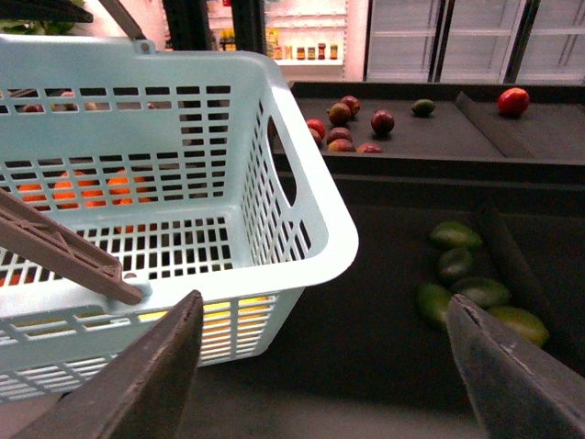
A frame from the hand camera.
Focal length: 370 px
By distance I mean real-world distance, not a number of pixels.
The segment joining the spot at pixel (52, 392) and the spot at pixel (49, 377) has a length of 1.6 in.
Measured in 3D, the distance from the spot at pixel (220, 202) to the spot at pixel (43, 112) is 8.1 in.
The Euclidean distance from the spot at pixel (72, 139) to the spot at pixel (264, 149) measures 8.0 in.
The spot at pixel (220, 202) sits 18.4 in from the camera.
